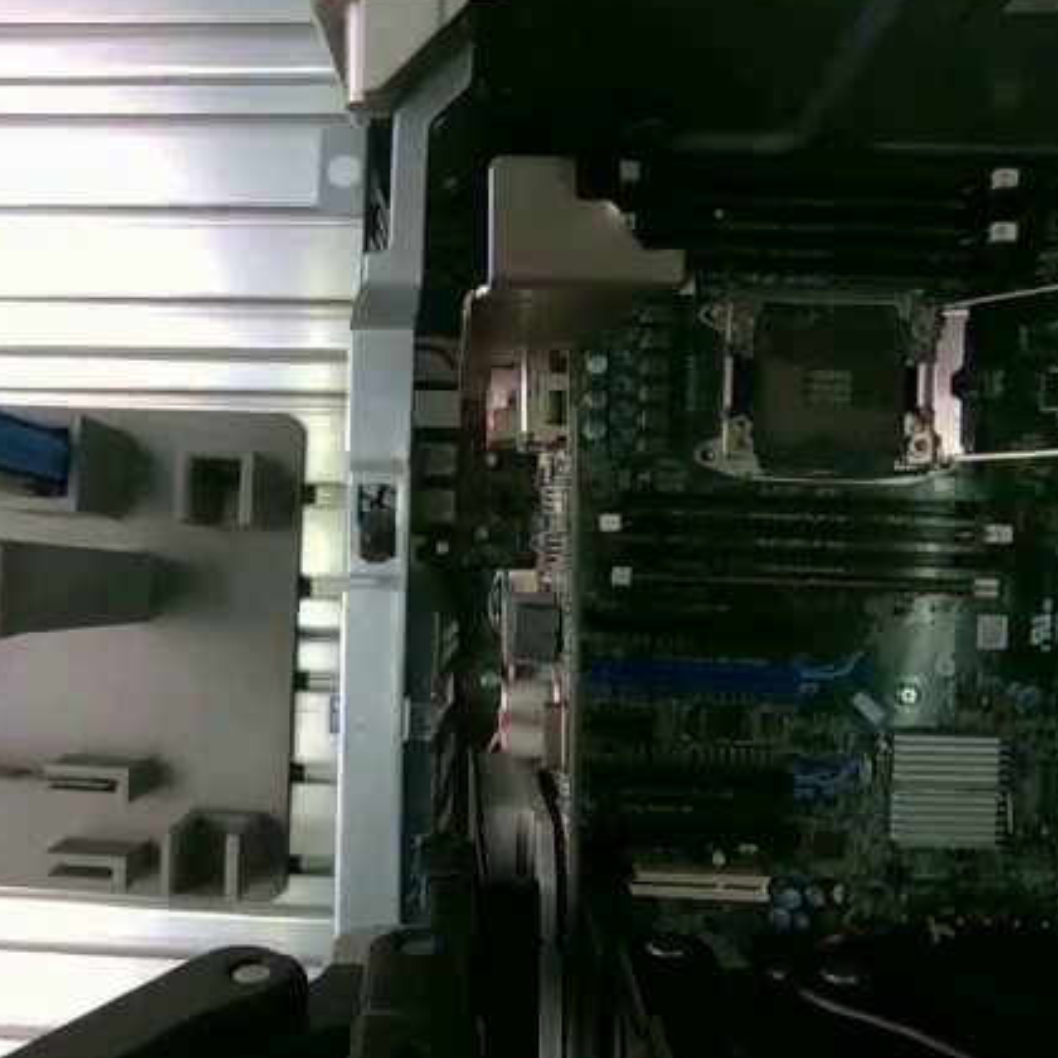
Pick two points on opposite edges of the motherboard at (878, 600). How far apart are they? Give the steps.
True size ~ 25.5 cm
Opposite edges: (873, 282), (885, 925)
Apparent size = sqrt((885 - 873)**2 + (925 - 282)**2) = 643 px
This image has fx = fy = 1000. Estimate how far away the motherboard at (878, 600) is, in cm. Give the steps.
Depth = focal length * true size / apparent size = 1000 * 25.5 / 643 = 39.7 cm
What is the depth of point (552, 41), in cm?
31.9
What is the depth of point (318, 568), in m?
0.423
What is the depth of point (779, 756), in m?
0.395
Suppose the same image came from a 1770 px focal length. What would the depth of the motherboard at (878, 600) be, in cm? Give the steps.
Depth = focal length * true size / apparent size = 1770 * 25.5 / 643 = 70.2 cm
